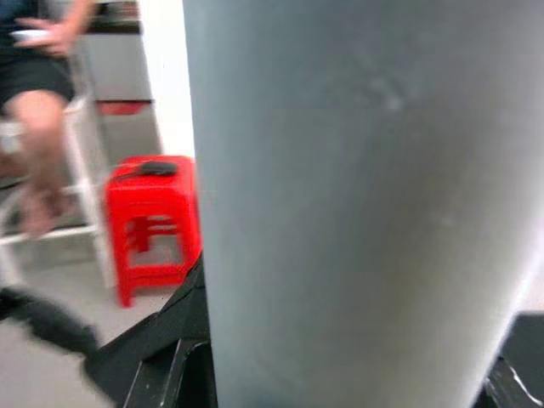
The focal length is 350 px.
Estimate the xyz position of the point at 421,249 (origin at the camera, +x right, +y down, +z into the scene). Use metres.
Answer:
(0.019, 0.006, 0.043)

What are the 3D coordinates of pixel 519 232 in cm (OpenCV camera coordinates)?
(3.2, 0.4, 4.3)

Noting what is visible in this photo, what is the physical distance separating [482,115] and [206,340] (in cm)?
5.7

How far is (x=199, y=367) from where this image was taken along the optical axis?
0.063 m

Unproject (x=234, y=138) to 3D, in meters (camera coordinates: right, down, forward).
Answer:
(-0.005, -0.008, 0.043)

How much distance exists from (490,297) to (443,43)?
0.036 metres

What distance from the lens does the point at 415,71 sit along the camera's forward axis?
35 mm

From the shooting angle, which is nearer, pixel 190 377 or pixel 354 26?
pixel 354 26

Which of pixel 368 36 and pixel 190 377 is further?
pixel 190 377

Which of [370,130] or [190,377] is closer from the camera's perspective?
[370,130]

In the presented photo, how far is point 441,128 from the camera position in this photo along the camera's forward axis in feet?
0.120

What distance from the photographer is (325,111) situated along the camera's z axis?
0.037 m

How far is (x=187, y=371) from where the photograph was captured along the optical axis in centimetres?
6.0

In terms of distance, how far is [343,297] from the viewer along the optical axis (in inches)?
1.87

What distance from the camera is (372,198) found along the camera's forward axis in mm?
40

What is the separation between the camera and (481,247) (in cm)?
4.3

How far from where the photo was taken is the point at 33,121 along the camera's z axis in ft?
2.933

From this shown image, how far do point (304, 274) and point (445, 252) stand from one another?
1.8cm

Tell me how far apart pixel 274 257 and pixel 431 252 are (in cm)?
2.0

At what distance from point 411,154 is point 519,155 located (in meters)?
0.012

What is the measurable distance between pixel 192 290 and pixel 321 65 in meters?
0.056
